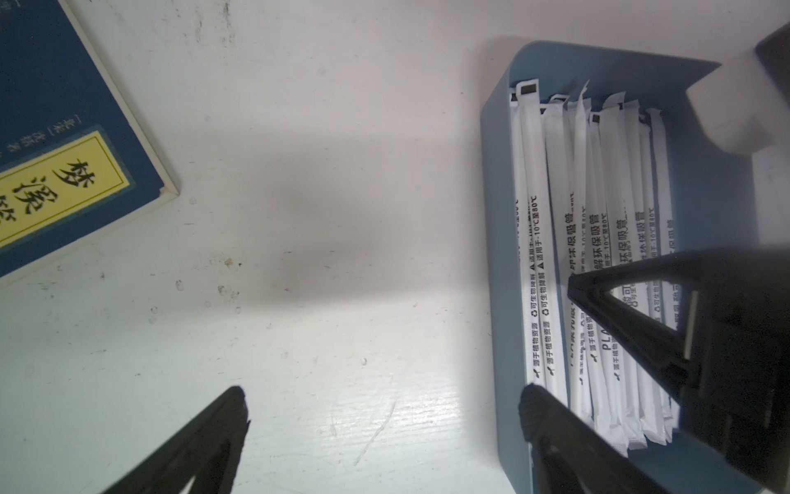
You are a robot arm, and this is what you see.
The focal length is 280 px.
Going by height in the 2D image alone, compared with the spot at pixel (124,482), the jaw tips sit higher.
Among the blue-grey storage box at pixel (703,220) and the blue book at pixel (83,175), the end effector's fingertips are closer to the blue book.
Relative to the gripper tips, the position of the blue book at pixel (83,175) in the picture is higher.
